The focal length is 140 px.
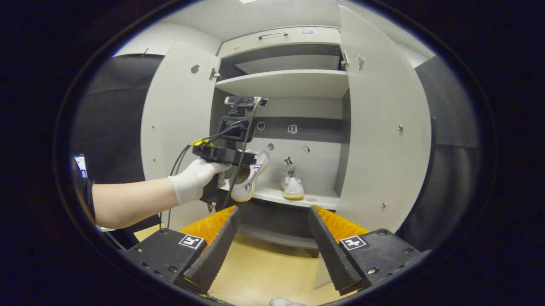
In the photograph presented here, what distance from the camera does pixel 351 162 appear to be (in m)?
0.287

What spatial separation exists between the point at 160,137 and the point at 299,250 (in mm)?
703

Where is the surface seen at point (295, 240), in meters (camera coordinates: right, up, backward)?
(0.080, -0.354, -0.410)

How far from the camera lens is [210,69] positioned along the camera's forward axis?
1.257 feet

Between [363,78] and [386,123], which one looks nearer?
[386,123]

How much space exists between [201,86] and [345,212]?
61.3 cm

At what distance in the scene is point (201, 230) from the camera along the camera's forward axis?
0.291 feet

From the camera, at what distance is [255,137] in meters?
0.709

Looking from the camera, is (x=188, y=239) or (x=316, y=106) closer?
(x=188, y=239)

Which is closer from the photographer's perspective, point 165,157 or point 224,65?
point 165,157

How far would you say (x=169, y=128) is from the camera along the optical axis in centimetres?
29.9

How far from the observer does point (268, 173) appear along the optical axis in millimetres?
710

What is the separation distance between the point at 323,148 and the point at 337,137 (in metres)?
0.092

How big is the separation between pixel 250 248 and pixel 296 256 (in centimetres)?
20.6

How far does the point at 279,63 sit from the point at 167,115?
1.759 feet

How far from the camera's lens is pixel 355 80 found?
22.9 cm

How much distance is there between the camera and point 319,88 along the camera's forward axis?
1.506 ft

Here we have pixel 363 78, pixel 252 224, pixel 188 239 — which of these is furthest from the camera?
pixel 252 224

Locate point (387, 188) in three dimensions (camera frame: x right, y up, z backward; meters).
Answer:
(0.140, -0.046, -0.119)

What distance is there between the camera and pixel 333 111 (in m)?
0.569

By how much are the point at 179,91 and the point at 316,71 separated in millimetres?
428

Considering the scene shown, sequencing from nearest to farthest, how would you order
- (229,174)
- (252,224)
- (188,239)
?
(188,239) < (252,224) < (229,174)

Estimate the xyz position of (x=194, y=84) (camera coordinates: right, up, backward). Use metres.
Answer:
(-0.269, 0.275, -0.342)
